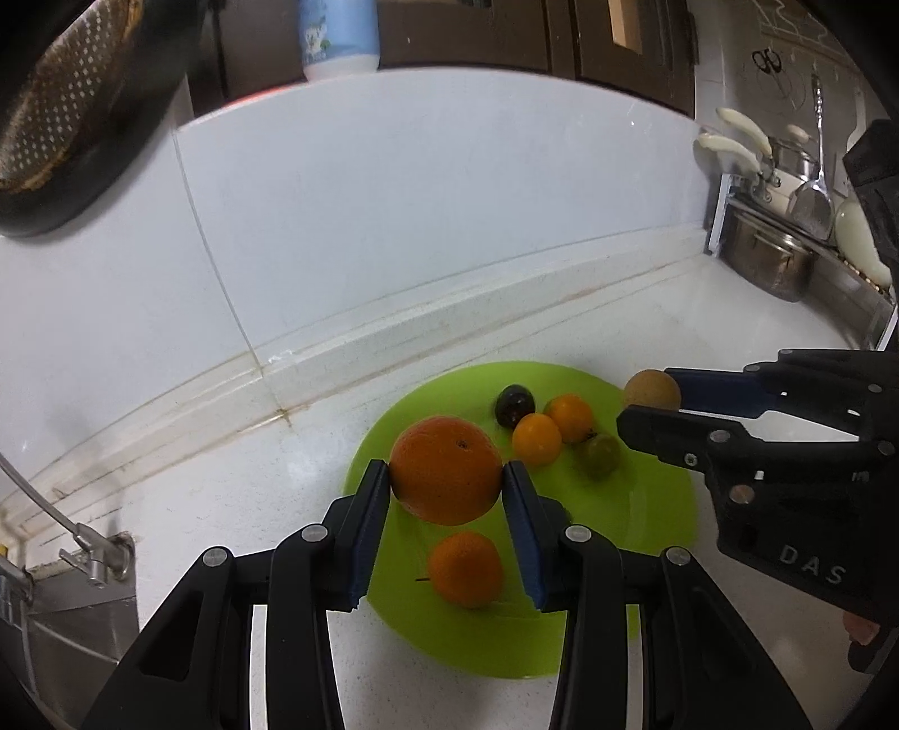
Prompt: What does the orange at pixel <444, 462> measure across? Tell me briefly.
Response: Width-wise, the orange at pixel <444, 462> comes in at 3.6 cm.

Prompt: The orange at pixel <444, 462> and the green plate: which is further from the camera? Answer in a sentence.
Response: Between the orange at pixel <444, 462> and the green plate, the greater distance from the camera belongs to the green plate.

